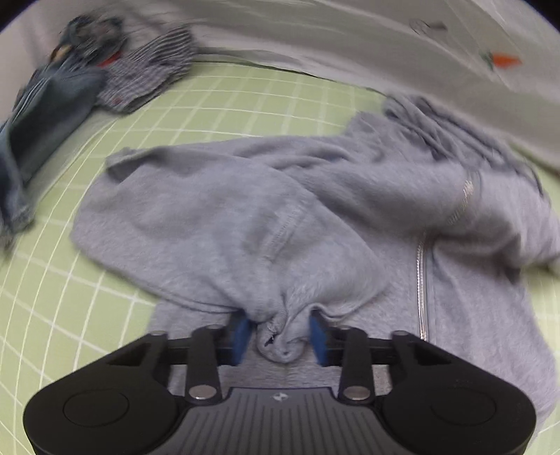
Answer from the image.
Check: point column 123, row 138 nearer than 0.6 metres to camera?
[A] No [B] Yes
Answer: [B] Yes
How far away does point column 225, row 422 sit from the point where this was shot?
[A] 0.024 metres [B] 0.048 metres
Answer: [B] 0.048 metres
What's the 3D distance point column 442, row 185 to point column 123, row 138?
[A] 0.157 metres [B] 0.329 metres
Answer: [B] 0.329 metres
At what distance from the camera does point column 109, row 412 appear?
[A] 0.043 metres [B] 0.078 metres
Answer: [A] 0.043 metres
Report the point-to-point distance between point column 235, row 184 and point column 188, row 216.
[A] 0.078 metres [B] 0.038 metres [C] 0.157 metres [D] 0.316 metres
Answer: [B] 0.038 metres
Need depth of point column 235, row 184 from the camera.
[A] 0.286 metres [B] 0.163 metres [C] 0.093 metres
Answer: [B] 0.163 metres
